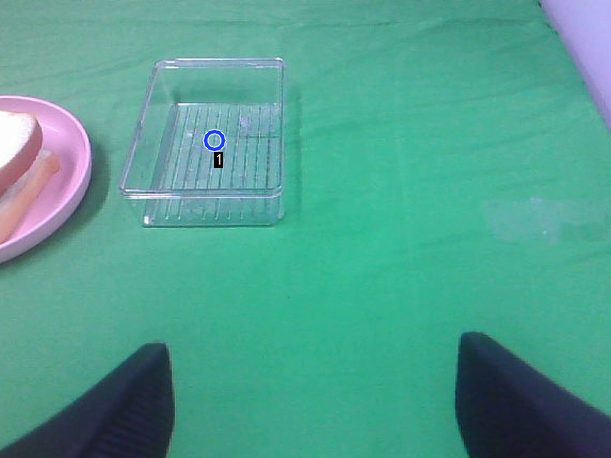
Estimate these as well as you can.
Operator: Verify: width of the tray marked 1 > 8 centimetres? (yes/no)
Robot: yes
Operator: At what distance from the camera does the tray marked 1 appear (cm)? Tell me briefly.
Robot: Its depth is about 53.9 centimetres.
